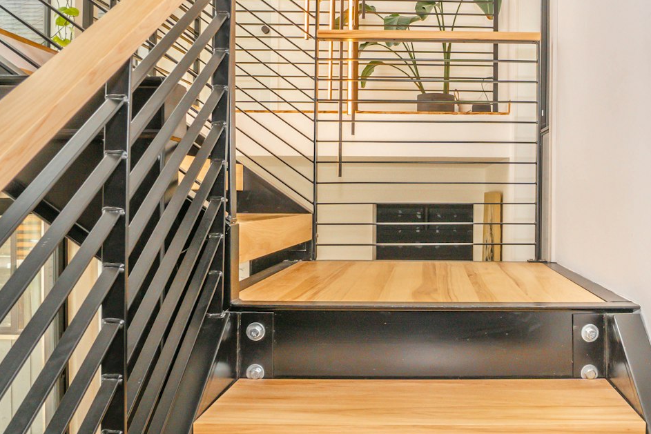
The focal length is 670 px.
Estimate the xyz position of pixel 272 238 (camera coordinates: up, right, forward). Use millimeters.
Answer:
(-68, -157, 2248)

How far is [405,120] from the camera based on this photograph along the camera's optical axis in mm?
4222

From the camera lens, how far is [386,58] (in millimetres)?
6171

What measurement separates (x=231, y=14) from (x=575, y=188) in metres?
1.48

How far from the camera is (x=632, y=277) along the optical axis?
62.3 inches

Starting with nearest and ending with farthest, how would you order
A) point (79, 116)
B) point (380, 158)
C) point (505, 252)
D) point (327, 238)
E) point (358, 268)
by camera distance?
point (79, 116) → point (358, 268) → point (380, 158) → point (505, 252) → point (327, 238)

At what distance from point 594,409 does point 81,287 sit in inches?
174

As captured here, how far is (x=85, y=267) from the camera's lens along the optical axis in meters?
0.94

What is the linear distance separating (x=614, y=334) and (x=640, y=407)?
0.82ft

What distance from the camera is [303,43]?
641 cm

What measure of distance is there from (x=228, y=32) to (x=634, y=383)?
1188 millimetres

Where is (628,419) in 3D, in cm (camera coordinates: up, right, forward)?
(-39, 59, 122)

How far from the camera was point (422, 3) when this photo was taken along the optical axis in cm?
512

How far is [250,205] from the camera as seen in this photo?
9.71 ft

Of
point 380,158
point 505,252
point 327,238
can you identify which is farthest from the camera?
point 327,238

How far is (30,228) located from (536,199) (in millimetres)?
3372

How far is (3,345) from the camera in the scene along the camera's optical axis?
460 cm

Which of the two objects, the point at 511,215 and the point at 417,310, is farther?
the point at 511,215

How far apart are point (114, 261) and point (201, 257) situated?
0.45 m

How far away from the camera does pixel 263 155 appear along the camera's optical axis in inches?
216

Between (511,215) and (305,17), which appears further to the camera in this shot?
(305,17)

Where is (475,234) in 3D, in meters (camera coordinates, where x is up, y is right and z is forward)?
(-0.18, 1.55, 6.73)

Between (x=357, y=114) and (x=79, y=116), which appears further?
(x=357, y=114)
